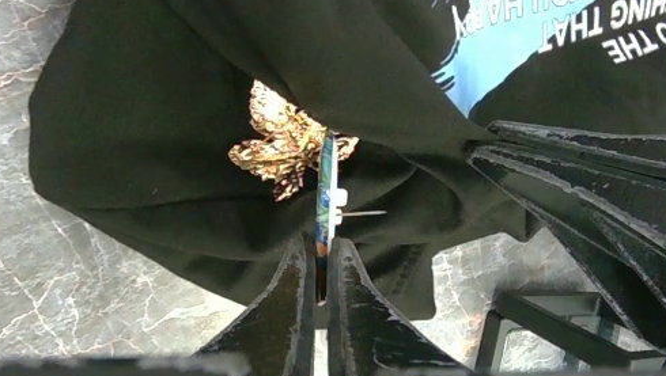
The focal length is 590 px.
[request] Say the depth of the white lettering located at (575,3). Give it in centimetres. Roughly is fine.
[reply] 25
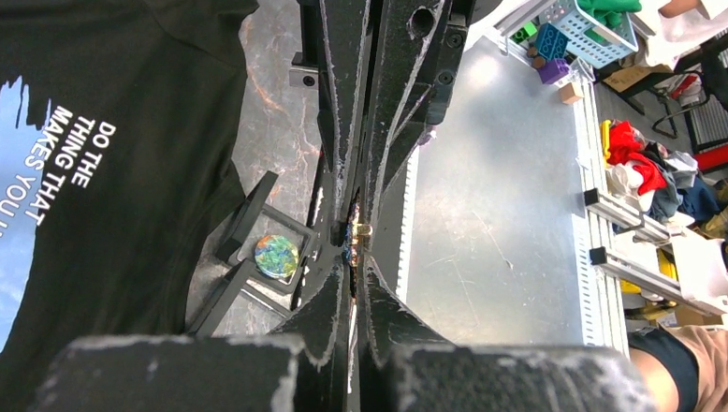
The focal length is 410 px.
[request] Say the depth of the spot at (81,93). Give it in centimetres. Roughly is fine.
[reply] 35
